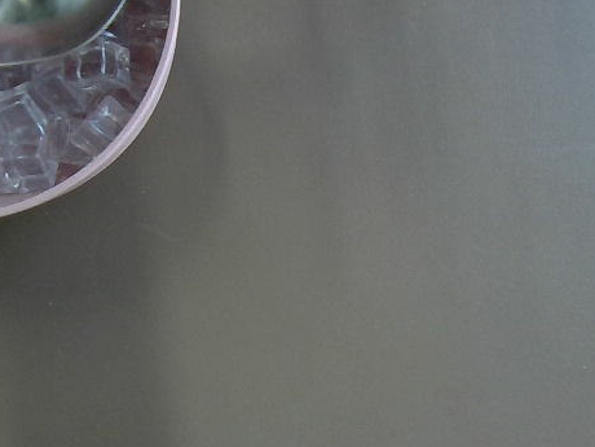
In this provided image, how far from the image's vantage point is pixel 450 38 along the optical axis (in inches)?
14.37

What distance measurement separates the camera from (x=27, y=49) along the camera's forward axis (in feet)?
0.884

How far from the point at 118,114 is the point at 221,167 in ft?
0.270

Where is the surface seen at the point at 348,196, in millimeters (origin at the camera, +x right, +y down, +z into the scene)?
(31, -16, 361)

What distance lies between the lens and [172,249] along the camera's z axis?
35.6 cm

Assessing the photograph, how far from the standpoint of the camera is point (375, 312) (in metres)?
0.360

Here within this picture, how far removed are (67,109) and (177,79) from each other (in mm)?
80

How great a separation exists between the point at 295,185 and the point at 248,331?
91 mm

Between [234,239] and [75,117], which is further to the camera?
[234,239]

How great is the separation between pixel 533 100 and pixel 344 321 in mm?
177

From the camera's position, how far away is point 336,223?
360 millimetres

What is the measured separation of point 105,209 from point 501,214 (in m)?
0.238

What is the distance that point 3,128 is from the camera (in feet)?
0.977

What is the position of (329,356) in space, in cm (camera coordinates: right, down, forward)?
(1.9, 8.1, 35.8)

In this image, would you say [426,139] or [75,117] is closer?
[75,117]

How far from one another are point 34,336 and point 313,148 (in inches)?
7.83

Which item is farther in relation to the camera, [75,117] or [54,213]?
[54,213]

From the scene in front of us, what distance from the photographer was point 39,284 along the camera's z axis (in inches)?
13.88

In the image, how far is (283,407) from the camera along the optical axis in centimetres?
35.7

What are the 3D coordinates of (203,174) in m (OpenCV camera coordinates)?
(-0.056, -0.029, 0.357)

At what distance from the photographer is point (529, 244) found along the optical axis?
1.194 feet
